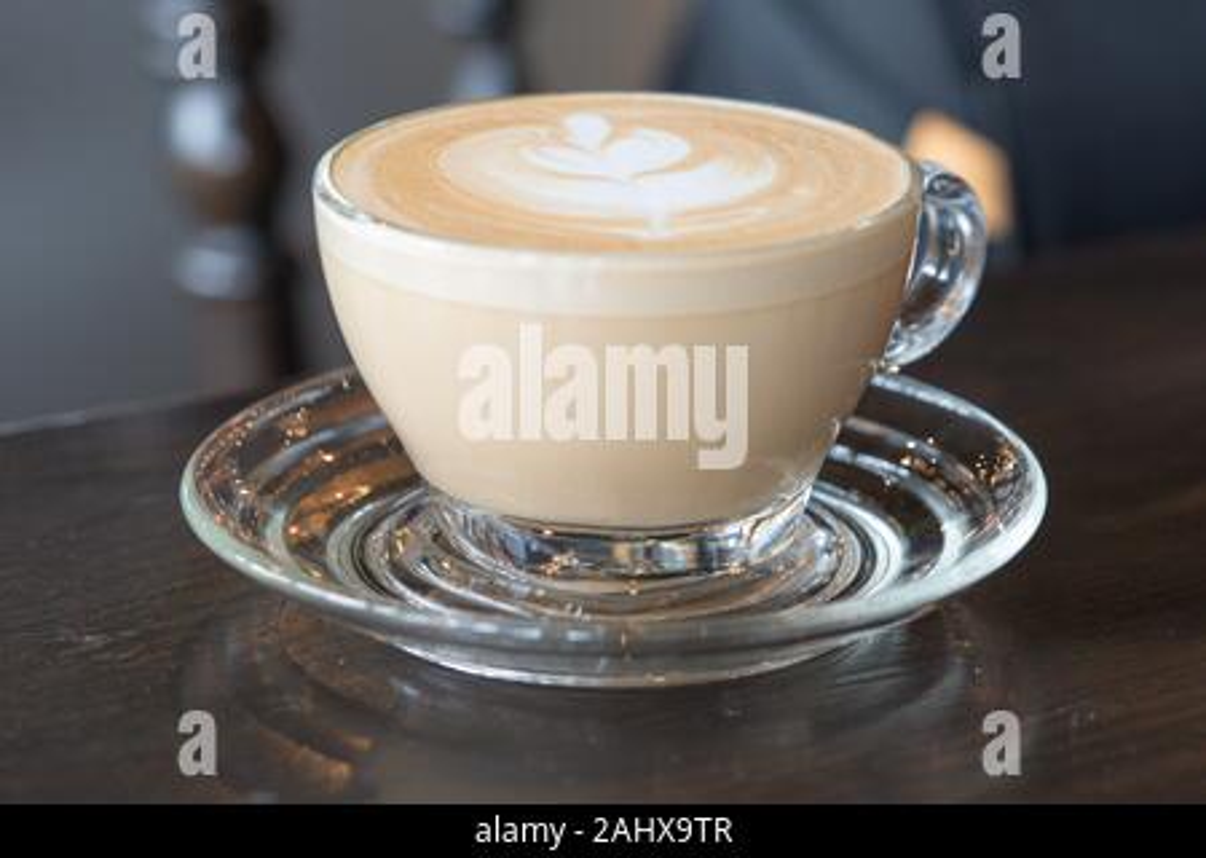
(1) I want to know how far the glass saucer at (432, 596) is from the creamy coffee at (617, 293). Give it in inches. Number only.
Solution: 2.7
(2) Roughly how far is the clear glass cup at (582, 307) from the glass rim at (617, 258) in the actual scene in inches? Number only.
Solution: 0.4
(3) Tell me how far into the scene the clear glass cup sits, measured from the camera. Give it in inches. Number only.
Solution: 20.0
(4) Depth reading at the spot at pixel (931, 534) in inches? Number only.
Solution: 22.4
